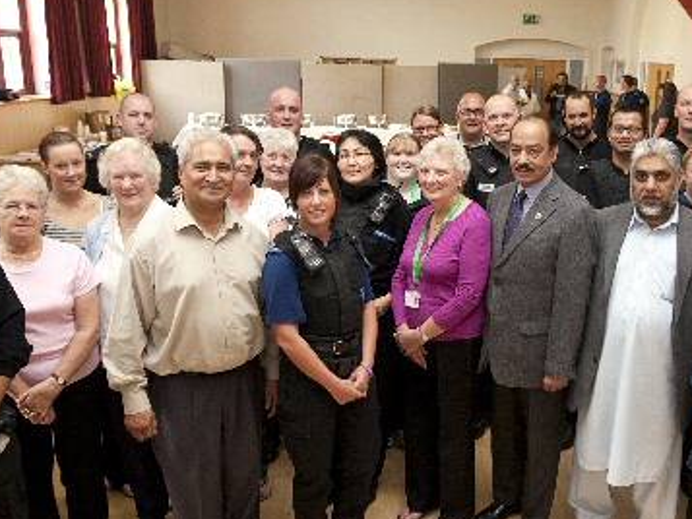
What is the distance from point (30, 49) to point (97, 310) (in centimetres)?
747

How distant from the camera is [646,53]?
13272 millimetres

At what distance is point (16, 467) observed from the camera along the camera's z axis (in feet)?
8.10

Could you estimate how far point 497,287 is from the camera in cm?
275

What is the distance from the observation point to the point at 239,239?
8.48 feet

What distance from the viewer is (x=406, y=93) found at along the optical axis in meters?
11.3

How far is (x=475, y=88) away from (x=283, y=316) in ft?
30.0

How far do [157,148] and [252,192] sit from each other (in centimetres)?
184

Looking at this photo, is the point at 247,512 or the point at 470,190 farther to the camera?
the point at 470,190

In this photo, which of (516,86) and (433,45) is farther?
(433,45)

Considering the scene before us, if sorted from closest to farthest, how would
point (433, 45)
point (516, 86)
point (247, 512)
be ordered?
point (247, 512) < point (516, 86) < point (433, 45)

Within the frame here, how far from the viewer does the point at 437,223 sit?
9.28 ft

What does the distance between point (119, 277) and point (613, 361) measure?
1742 mm

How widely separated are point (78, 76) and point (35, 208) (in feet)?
25.9

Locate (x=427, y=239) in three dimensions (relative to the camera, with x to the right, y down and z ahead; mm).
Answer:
(315, -77, 2860)

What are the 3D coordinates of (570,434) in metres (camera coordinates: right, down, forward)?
(1.11, 0.86, 3.56)

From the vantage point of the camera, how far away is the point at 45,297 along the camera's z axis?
2579 mm

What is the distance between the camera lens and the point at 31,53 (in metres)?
9.20

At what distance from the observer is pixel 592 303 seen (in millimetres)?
2665

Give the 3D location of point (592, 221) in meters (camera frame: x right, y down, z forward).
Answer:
(0.89, -0.14, 2.64)

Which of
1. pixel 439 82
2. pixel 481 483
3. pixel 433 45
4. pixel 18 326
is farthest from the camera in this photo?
pixel 433 45

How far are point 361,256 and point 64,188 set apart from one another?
1.23m

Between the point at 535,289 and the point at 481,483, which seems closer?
the point at 535,289
